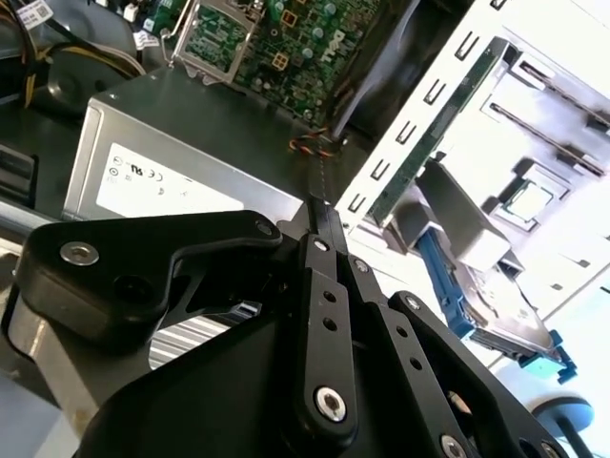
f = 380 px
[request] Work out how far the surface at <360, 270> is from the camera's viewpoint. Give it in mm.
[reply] ~120 mm
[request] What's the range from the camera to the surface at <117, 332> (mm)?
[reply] ~65 mm
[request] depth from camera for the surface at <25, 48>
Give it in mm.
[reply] ~272 mm
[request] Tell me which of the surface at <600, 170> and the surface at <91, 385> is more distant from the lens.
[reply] the surface at <600, 170>
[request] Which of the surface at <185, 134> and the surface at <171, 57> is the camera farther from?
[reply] the surface at <171, 57>
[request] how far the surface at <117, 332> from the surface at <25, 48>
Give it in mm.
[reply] ~308 mm
